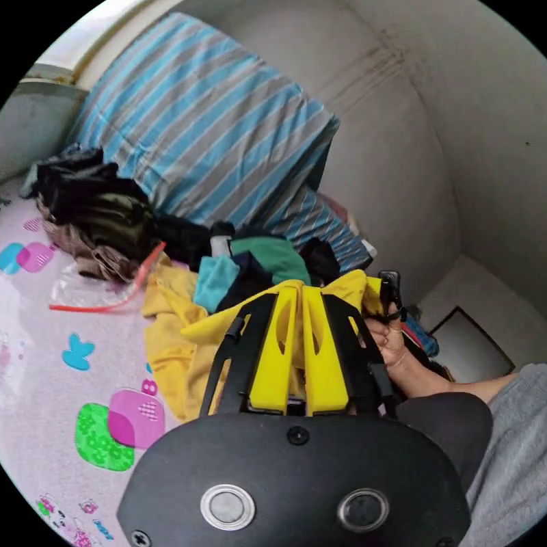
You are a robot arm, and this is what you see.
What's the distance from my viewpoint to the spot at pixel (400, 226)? 260.7 centimeters
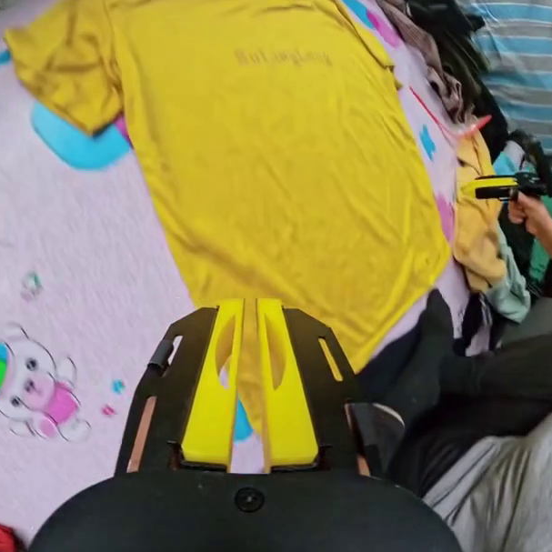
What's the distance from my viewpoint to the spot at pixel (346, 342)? 45.4 centimeters
